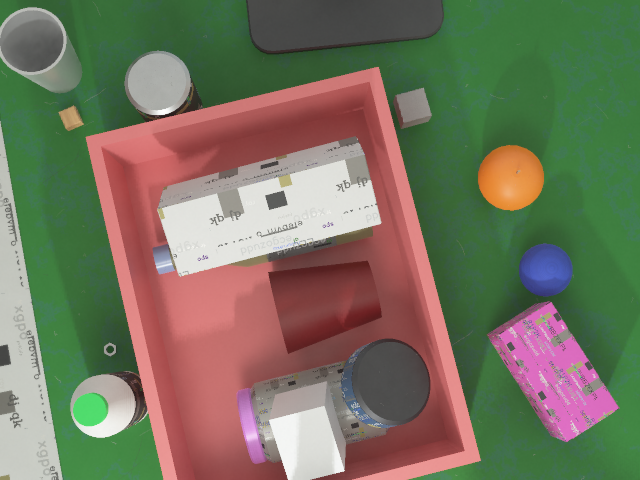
**Question:** what is distance of the block at pixel 308,432 to the camera
Answer in a sentence.
**Answer:** Along the camera's viewing axis, the block at pixel 308,432 is 926 millimeters out.

**Question:** what is distance of the can at pixel 385,383 to the camera
Answer in a sentence.
**Answer:** Along the camera's viewing axis, the can at pixel 385,383 is 952 millimeters out.

**Question:** what is distance of the ball at pixel 545,270 to the camera
Answer in a sentence.
**Answer:** Along the camera's viewing axis, the ball at pixel 545,270 is 1030 millimeters out.

**Question:** what is distance of the box at pixel 553,371 to the camera
Answer in a sentence.
**Answer:** Along the camera's viewing axis, the box at pixel 553,371 is 1006 millimeters out.

**Question:** what is distance of pixel 226,330 to the camera
Answer in a sentence.
**Answer:** Along the camera's viewing axis, pixel 226,330 is 1073 millimeters out.

**Question:** what is distance of pixel 167,362 to the camera
Answer in a sentence.
**Answer:** Along the camera's viewing axis, pixel 167,362 is 1063 millimeters out.

**Question:** distance from camera to pixel 354,467? Answer in a sentence.
**Answer:** The z-distance from the camera to pixel 354,467 is 1023 millimeters.

**Question:** Can you measure the can at pixel 385,383 to pixel 167,362? Answer in a sentence.
**Answer:** The estimated distance from pixel 167,362 to the can at pixel 385,383 is 254 millimeters.

